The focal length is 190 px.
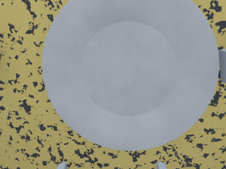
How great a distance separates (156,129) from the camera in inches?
11.44

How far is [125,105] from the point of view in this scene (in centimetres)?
29.4

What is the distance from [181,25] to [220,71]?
8.8 centimetres

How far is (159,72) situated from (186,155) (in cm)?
14.7

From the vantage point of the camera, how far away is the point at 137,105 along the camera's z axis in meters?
0.292

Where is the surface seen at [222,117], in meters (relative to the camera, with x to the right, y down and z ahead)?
(0.166, 0.050, 0.288)

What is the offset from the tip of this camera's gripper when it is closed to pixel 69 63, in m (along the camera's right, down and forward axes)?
(-0.062, -0.077, 0.169)

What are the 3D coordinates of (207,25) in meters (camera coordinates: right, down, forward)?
(0.119, -0.074, 0.242)

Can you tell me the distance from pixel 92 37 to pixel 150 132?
16.4cm

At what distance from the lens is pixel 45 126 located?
0.322 m

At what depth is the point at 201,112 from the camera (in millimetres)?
272

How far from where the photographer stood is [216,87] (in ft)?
0.909

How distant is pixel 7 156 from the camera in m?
0.345

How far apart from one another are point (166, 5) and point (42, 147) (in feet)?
0.964

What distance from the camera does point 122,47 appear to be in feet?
0.894

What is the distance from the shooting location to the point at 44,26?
280 millimetres

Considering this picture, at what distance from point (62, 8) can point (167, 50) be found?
15.1 cm

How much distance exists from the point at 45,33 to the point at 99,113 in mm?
143

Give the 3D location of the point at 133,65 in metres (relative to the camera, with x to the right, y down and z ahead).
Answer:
(0.030, -0.028, 0.277)
